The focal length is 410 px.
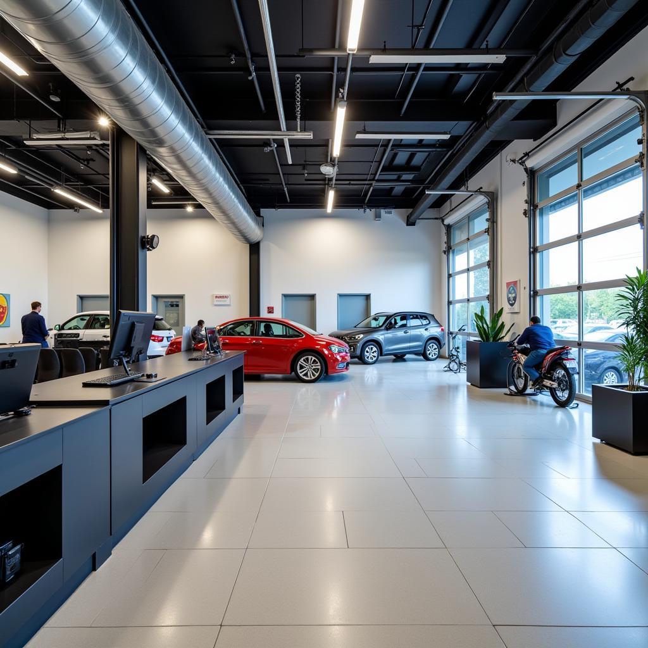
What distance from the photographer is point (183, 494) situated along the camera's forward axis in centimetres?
278

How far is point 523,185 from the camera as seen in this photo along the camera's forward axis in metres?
7.50

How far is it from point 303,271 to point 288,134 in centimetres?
647

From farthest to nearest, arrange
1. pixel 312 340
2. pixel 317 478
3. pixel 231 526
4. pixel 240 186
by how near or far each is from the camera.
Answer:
pixel 240 186 → pixel 312 340 → pixel 317 478 → pixel 231 526

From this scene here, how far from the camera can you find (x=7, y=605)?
1328 millimetres

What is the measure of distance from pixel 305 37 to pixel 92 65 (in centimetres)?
276

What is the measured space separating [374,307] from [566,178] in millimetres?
6844

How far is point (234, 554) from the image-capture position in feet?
6.66

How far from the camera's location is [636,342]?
382cm

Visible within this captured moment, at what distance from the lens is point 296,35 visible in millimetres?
5055

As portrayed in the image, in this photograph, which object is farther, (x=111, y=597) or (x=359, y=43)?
(x=359, y=43)

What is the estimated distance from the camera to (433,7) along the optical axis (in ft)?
15.2

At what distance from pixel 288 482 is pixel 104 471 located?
1.36m

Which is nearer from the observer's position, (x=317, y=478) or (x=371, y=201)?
(x=317, y=478)

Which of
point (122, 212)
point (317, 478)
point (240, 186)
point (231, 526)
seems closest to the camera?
point (231, 526)

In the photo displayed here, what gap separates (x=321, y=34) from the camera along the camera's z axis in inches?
199

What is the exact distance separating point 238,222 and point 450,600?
9.18 metres

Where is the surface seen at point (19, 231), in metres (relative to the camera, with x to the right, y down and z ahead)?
(-8.53, -2.60, 11.40)

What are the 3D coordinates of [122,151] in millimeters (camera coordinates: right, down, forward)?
(-2974, -2545, 6008)

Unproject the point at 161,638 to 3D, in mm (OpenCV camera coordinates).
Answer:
(-593, 1149, 1488)

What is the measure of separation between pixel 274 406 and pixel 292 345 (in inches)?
86.9

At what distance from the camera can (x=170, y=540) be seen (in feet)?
7.15
